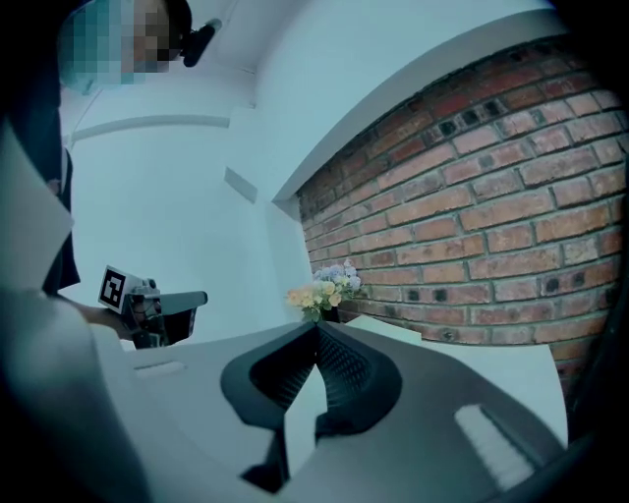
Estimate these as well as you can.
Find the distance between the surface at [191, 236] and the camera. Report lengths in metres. 0.605
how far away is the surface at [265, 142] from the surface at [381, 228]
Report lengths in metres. 0.742
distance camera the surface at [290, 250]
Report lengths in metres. 0.757
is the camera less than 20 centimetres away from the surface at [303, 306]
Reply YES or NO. NO
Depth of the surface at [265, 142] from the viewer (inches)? 26.8
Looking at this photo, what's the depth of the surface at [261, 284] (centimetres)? 74.4
